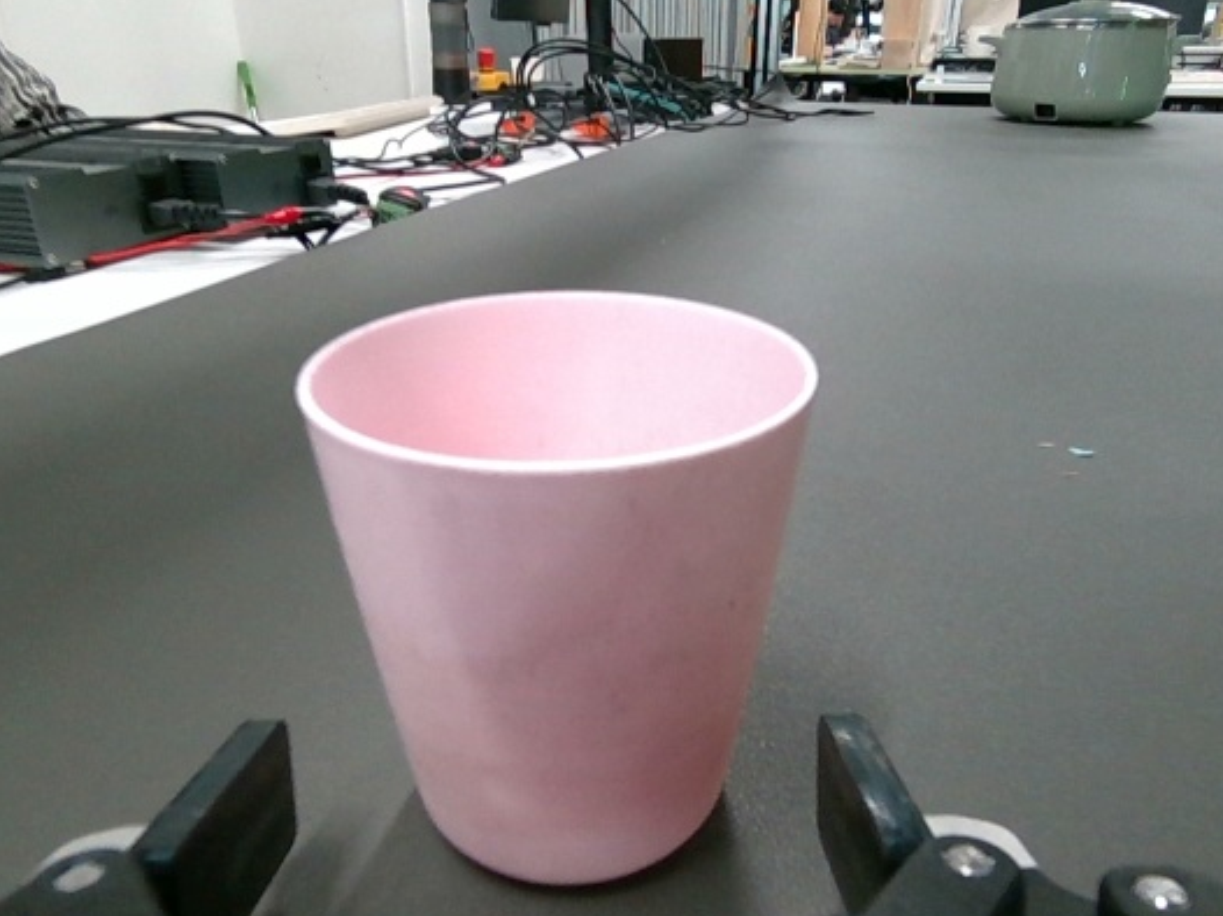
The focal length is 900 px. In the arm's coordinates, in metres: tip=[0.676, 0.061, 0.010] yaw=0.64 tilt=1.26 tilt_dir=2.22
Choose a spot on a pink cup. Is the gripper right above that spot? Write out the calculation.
Pink cup: at (559, 468)
Going straight down, the gripper lands at: (561, 793)
Offset right in the picture ≈ 0.006 m
Offset up in the picture ≈ -0.037 m (measured parallel to the ground, though from here the point appears above the landing spot)
Picture right, in the arm's axes = (cos(yaw), sin(yaw)) = (cos(0.64), sin(0.64)) = (0.802, 0.597)
Picture up, in the arm's axes = (-sin(yaw), cos(yaw)) = (-0.597, 0.802)
Move = offset right × picture right + offset up × picture up = 0.006 × (0.802, 0.597) + (-0.037) × (-0.597, 0.802) = (0.027, -0.026) m
Target = tip + move = (0.676, 0.061) + (0.027, -0.026) = (0.703, 0.035) m
Distance to move = √(0.027² + (-0.026)²) = 0.037 m
Lined up (within 0.02 m)? 0.037 ≥ 0.02, so no
